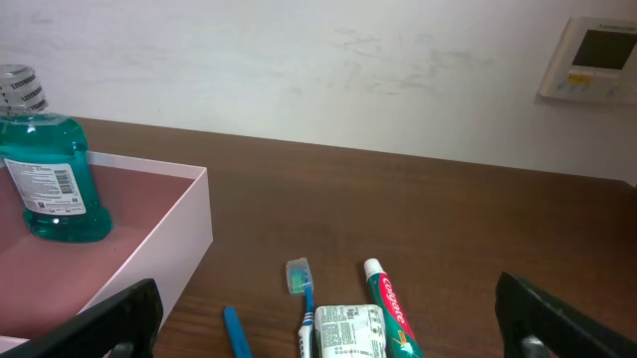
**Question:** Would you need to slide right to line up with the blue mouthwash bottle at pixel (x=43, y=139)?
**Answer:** No.

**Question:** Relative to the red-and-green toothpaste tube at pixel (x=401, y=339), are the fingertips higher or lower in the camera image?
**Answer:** Higher.

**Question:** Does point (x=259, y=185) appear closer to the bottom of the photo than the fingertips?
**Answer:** No.

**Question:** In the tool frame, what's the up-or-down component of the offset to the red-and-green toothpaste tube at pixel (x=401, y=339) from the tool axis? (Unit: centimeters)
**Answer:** 15.1 down

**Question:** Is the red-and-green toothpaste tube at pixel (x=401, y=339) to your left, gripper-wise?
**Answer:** No.

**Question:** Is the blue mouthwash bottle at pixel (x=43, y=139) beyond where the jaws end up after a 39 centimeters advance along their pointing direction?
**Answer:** No.

